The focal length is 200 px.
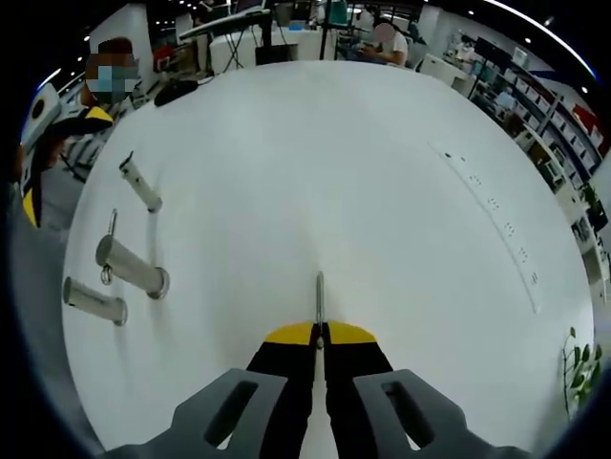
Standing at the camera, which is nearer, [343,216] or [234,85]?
[343,216]

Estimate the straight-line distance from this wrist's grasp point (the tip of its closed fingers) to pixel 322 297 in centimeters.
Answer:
2.0

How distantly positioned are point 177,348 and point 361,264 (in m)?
0.151

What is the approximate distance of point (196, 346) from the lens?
105 millimetres

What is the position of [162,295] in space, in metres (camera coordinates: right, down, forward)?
(-0.115, 0.047, 0.116)

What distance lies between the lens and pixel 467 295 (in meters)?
0.136

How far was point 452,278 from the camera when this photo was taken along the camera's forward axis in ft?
0.471

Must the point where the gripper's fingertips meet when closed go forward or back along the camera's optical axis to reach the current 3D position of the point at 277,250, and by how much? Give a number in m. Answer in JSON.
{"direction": "forward", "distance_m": 0.020}

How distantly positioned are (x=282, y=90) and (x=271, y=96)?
0.103ft

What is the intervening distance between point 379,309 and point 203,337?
123 mm

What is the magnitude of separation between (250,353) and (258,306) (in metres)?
0.033

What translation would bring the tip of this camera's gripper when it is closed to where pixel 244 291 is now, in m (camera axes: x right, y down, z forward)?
(-0.052, -0.023, 0.004)

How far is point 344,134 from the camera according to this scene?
22.4 cm

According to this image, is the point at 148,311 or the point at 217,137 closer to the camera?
the point at 148,311

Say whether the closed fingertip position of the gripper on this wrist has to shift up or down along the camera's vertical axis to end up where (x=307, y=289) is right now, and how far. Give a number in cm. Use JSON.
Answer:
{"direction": "up", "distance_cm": 2.4}

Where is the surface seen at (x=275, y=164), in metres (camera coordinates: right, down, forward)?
(-0.039, -0.068, 0.189)

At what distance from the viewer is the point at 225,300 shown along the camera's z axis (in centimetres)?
12.4

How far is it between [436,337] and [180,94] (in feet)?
1.870

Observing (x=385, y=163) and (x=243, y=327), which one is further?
(x=385, y=163)

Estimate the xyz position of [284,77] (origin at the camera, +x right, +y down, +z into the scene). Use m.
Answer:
(-0.063, -0.324, 0.327)

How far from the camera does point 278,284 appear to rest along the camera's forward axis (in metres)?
0.134

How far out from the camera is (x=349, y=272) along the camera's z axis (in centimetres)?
14.2

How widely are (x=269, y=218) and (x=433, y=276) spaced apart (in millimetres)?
143

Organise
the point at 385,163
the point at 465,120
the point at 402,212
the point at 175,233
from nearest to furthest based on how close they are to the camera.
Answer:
1. the point at 175,233
2. the point at 402,212
3. the point at 385,163
4. the point at 465,120

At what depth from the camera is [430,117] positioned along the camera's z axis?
29.7 cm

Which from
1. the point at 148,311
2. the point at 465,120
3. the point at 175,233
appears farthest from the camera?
the point at 465,120

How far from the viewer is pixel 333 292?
134 mm
